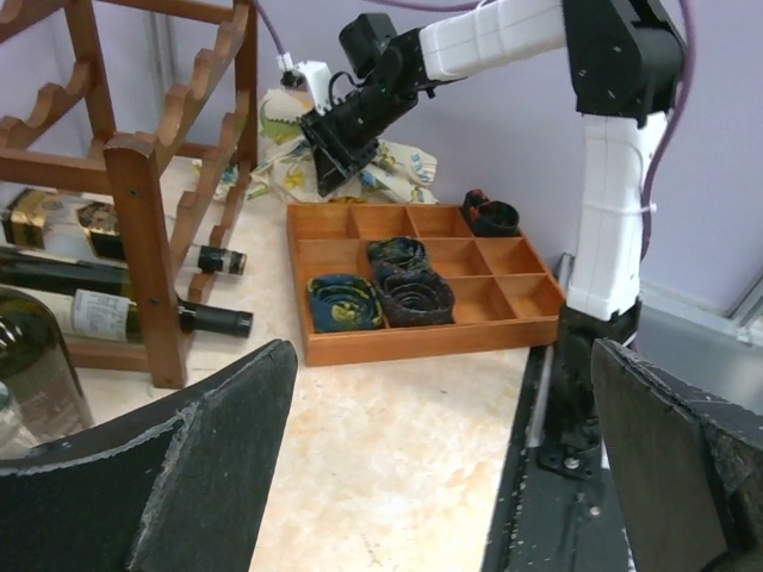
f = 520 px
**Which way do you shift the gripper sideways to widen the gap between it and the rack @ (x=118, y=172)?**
right

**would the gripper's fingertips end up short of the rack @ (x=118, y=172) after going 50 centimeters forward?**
no

